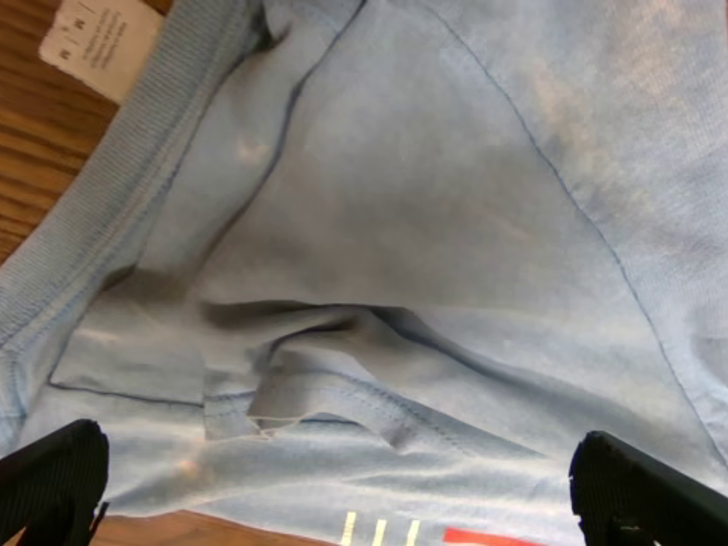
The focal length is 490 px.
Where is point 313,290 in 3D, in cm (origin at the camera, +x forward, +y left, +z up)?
(16.1, 1.7, -0.6)

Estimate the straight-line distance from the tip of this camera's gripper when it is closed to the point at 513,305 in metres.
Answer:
0.074

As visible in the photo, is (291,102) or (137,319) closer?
(291,102)

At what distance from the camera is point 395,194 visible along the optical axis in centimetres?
14.5

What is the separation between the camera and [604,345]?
0.153 meters

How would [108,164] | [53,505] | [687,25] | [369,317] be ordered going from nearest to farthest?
[53,505]
[687,25]
[108,164]
[369,317]

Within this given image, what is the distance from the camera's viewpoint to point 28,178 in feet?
0.463

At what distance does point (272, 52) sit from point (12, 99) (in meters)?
0.074

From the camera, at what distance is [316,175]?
0.143 meters

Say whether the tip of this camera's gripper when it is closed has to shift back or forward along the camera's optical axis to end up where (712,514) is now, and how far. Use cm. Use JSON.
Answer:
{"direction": "back", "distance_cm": 3.1}

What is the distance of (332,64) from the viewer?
0.425ft

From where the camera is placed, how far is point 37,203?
0.145 m

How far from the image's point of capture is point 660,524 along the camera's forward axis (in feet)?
0.239

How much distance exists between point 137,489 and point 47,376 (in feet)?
0.214

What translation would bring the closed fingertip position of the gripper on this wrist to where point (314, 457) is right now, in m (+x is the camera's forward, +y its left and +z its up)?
(0.103, 0.015, -0.040)

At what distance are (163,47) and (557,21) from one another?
0.329 feet

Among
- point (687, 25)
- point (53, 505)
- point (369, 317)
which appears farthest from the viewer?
point (369, 317)

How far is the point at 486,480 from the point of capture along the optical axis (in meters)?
0.195

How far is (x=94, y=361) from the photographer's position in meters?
0.173

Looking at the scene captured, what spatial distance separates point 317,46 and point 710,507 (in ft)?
0.407

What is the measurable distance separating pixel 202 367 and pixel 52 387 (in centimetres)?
5.8

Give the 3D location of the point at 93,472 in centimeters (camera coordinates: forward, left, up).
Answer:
(8.9, 5.1, -3.7)

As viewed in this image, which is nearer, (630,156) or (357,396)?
(630,156)

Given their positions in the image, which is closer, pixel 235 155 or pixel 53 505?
pixel 53 505

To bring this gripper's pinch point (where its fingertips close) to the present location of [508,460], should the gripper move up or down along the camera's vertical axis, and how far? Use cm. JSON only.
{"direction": "down", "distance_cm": 3.5}

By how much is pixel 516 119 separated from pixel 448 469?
0.429 ft

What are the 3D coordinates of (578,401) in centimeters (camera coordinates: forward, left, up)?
(17.1, -7.3, -4.4)
